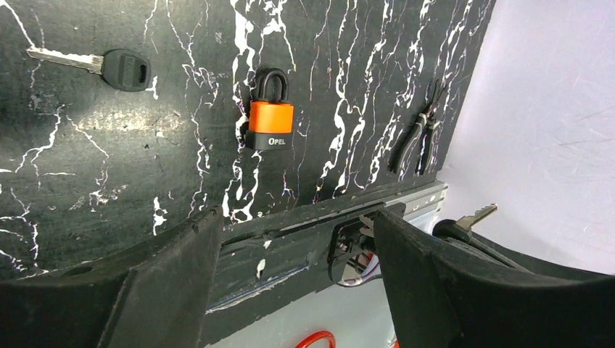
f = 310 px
Query: If the jaws kept going straight ahead, would they pass within 50 mm of the padlock? Write 1 for yes and 0 for no.
Result: 0
Query: If the jaws kept going straight ahead, would they pass within 16 mm of the black shackle? Write 1 for yes and 0 for no.
Result: 0
Query: If the jaws kept going straight ahead, would they pass within 50 mm of the key @ 122,67? Write 1 for yes and 0 for no.
Result: 0
